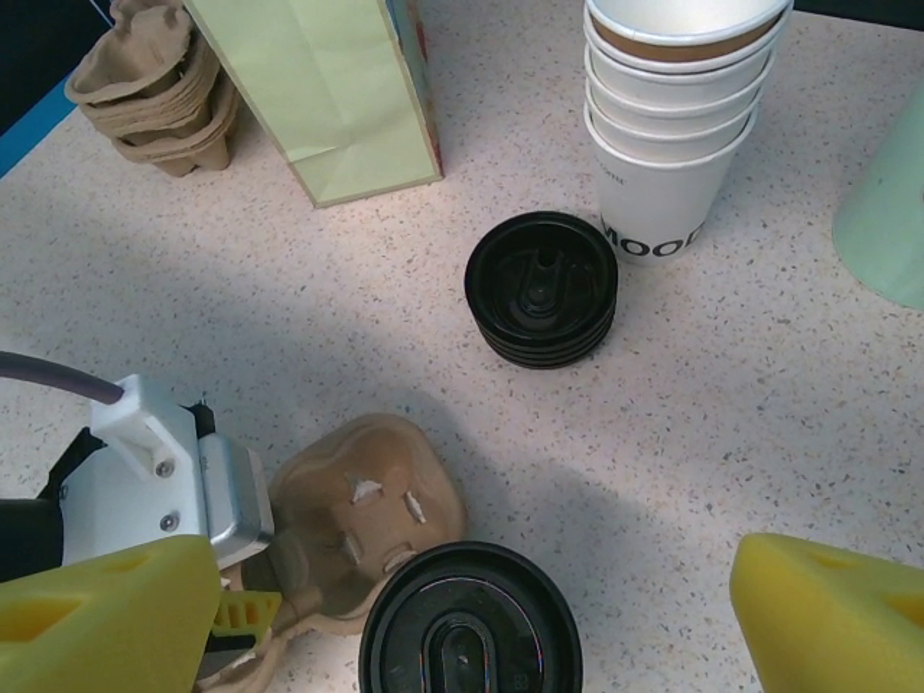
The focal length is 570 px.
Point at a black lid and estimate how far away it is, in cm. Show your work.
Position in the image: (469, 620)
Edges: (370, 617), (572, 617)
Size in pixels = 572 - 370 = 202 px
True size: about 8.0 cm
Distance = focal length * true size / size in pixels = 570 * 8.0 / 202 = 22.6 cm
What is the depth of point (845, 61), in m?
0.430
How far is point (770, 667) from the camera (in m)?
0.083
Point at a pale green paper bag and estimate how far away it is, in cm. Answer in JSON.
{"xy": [322, 72], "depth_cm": 35.9}
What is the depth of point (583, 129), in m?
0.449
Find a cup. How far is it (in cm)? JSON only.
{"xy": [656, 205], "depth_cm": 31.9}
